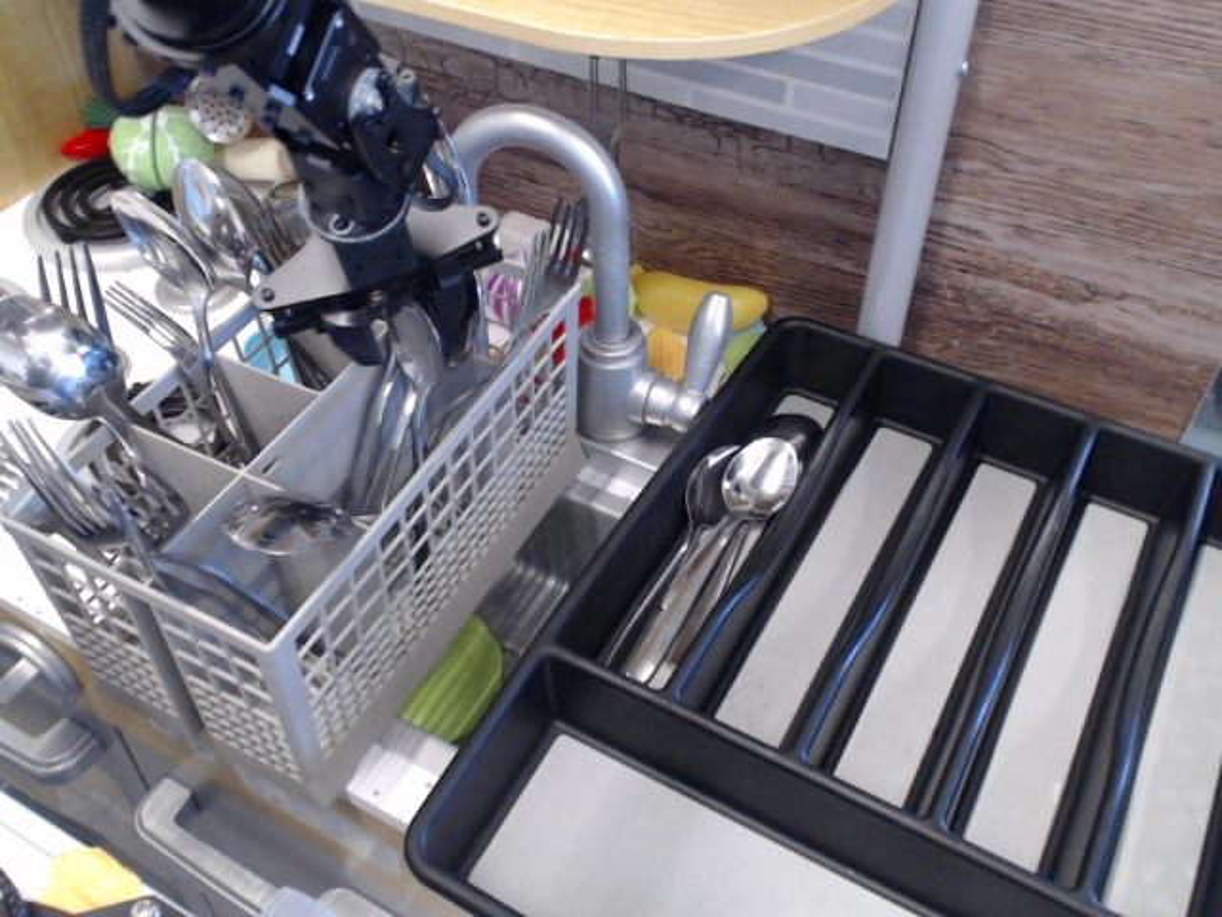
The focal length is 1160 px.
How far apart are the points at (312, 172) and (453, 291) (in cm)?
9.8
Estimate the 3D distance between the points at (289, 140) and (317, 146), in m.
0.010
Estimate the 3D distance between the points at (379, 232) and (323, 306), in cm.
6.8
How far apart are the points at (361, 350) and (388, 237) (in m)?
0.076
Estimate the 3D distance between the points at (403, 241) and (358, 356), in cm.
7.7
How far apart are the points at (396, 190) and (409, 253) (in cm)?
3.6
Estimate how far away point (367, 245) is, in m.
0.441
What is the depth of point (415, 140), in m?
0.406
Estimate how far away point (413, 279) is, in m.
0.487
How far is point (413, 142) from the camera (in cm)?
40.6
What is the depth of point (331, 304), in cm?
47.8
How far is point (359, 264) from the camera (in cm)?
45.1
